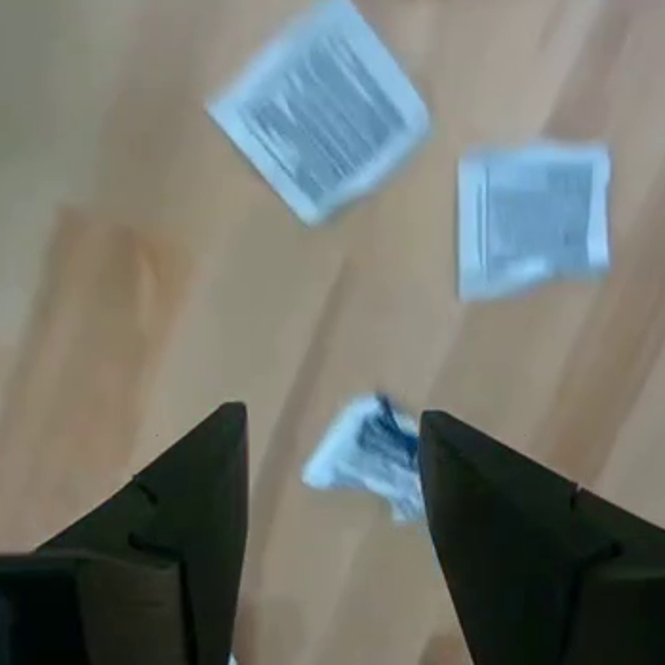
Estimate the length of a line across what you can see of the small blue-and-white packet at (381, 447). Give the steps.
Real size ≈ 3.4 cm
Opposite edges: (365, 491), (398, 405)
Size in the image = √((398 - 365)² + (491 - 405)²) = 92 px
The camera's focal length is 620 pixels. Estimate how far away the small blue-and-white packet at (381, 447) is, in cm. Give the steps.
Distance from the camera = focal length · real size / size in the image = 620 · 3.4 / 92 = 22.9 cm
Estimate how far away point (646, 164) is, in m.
0.21
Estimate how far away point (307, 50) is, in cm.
18.2
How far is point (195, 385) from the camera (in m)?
0.21
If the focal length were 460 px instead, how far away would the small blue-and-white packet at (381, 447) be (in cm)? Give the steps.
Distance from the camera = focal length · real size / size in the image = 460 · 3.4 / 92 = 17.0 cm
